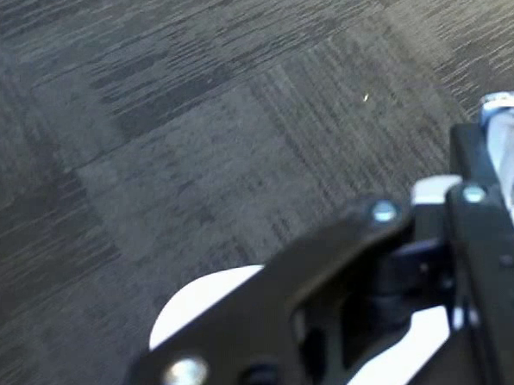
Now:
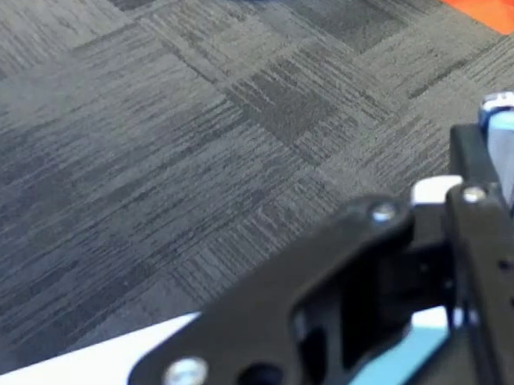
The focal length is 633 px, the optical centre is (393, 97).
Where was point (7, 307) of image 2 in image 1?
[108, 79]
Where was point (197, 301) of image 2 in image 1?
[268, 109]
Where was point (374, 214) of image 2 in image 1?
on the gripper
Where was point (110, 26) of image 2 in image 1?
out of view
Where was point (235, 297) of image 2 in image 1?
on the gripper
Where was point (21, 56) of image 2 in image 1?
out of view
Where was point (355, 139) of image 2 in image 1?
out of view
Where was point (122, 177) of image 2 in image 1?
out of view
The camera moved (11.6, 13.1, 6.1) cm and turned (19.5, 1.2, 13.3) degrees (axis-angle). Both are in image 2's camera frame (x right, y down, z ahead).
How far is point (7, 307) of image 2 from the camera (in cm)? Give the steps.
In image 1: (108, 79)
Lens distortion: small
Corrected for the turn = (108, 79) rotated by (-19.5, -1.2, -13.3) degrees = (102, 375)
Shift in x = 102 - 7 = 95 px
Pixels from centre = 102 - 393 = -291 px
Depth = (focal length · move right - pixels from centre · move ahead) / shift = (633 · 11.6 - (-291) · 6.1) / 95 = (7342.8 - (-1775.1)) / 95 = 9117.9 / 95 = 96.0 cm
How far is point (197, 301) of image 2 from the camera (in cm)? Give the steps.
In image 1: (268, 109)
Lens distortion: small
Corrected for the turn = (268, 109) rotated by (-19.5, -1.2, -13.3) degrees = (277, 367)
Shift in x = 277 - 197 = 80 px
Pixels from centre = 277 - 393 = -116 px
Depth = (focal length · move right - pixels from centre · move ahead) / shift = (633 · 11.6 - (-116) · 6.1) / 80 = (7342.8 - (-707.6)) / 80 = 8050.4 / 80 = 100.6 cm
